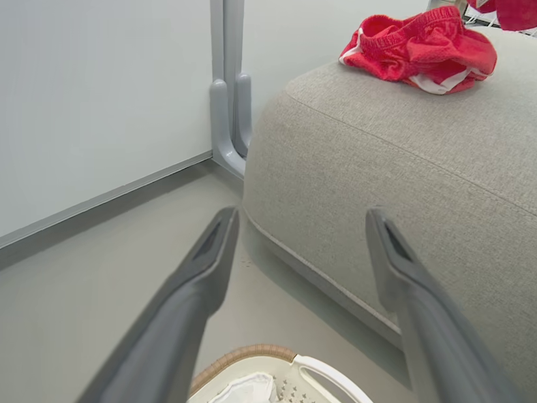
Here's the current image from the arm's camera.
Query: The clothing seen at (421, 50): how wide?
Result: 8.9 cm.
Query: Longest visible extent of the clothing seen at (421, 50)?
Result: 18.3 cm.
Query: Depth estimate for the grey seat, please.
Result: 31.1 cm.
